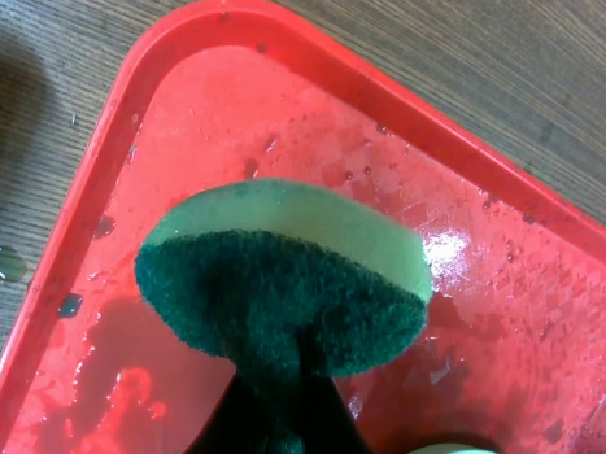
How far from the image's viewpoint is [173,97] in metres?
0.161

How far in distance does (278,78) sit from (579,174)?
0.660 feet

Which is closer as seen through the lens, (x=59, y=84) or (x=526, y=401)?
(x=59, y=84)

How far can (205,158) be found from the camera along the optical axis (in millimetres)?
171

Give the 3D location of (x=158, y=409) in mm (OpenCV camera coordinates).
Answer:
(-67, 85, 193)

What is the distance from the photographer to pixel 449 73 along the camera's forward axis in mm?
209

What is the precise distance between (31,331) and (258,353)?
4.93 inches

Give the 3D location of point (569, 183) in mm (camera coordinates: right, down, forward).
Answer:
(161, -26, 261)

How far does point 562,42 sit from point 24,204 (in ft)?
0.894

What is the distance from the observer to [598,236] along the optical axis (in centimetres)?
26.2

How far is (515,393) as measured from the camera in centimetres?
28.9

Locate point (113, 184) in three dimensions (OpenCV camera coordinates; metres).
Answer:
(-0.074, -0.016, 0.160)

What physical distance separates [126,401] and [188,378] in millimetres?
29

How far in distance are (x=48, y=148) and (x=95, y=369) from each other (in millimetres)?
94

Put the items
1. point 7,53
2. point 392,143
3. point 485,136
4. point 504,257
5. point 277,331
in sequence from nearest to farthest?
point 277,331 → point 7,53 → point 392,143 → point 485,136 → point 504,257

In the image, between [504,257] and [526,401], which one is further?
[526,401]

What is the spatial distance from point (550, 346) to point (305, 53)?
25.6 centimetres

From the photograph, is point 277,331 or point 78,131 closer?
point 277,331

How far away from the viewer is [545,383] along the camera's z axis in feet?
0.981

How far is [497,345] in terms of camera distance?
0.885 feet

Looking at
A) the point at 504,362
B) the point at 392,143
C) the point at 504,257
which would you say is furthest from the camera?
the point at 504,362

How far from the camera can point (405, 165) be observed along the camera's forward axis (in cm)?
20.9

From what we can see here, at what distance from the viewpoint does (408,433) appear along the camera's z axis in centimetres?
26.1
